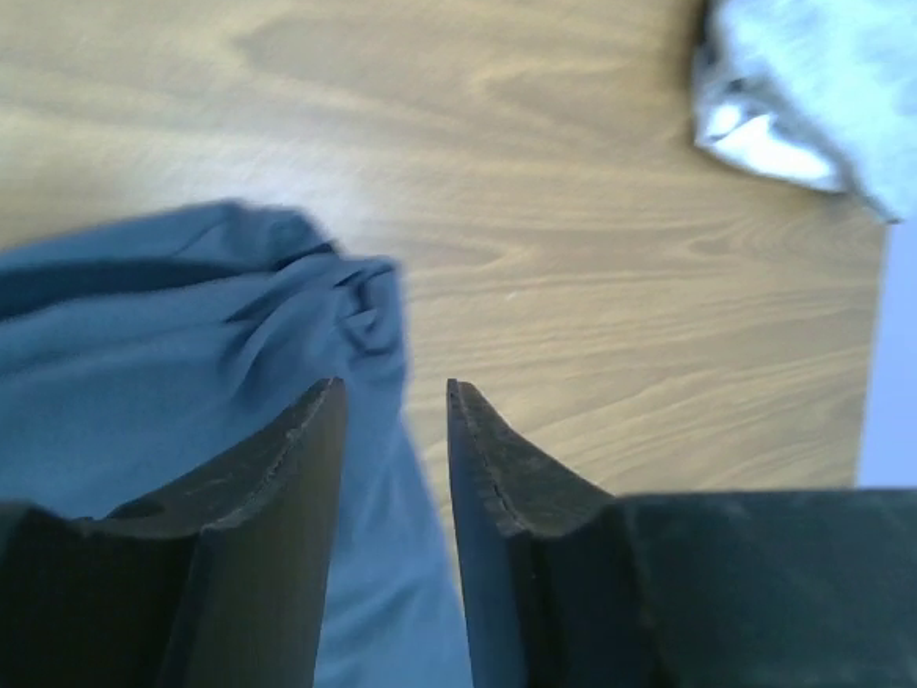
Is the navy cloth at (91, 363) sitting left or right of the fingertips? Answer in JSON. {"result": "left"}
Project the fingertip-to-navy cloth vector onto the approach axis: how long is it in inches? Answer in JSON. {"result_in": 1.0}
